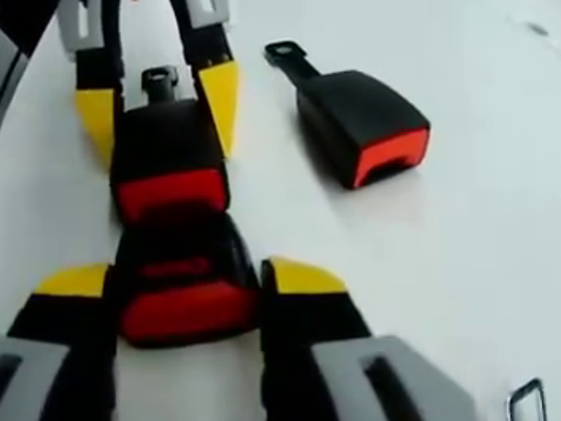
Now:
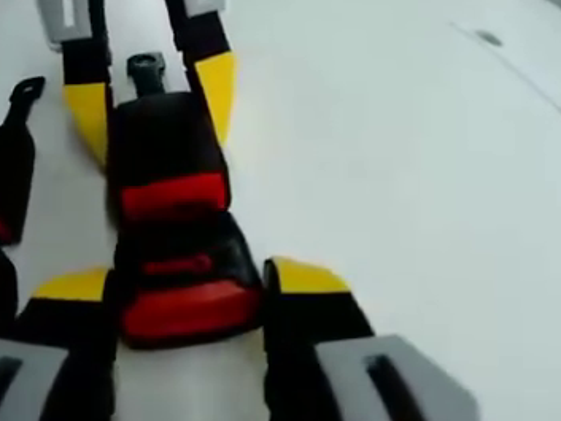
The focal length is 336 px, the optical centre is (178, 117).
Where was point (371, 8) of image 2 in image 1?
[440, 5]
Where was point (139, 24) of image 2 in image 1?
[247, 20]
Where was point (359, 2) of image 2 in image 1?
[429, 0]
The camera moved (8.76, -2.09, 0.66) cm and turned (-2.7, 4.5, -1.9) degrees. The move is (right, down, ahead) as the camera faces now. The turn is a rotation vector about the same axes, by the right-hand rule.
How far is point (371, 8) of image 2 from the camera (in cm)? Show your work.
Match in image 1: (440, 5)
Lens distortion: too large to triangulate
Estimated depth ≈ 31.3 cm
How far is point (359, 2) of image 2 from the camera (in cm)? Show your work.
Match in image 1: (429, 0)
Lens distortion: too large to triangulate
Estimated depth ≈ 32.8 cm
